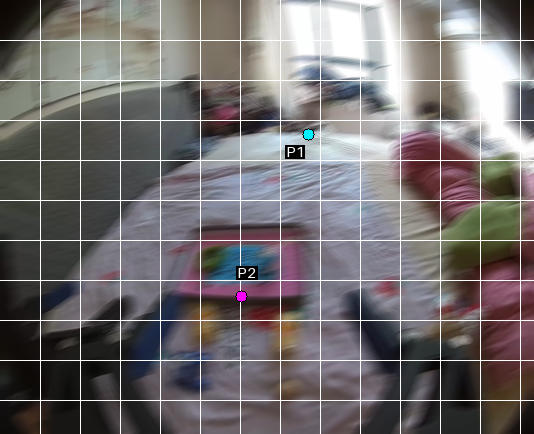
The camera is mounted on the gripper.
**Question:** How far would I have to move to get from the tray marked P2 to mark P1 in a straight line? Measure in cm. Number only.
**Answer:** 144

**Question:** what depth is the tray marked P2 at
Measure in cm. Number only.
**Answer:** 39

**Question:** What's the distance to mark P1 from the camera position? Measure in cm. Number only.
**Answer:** 145

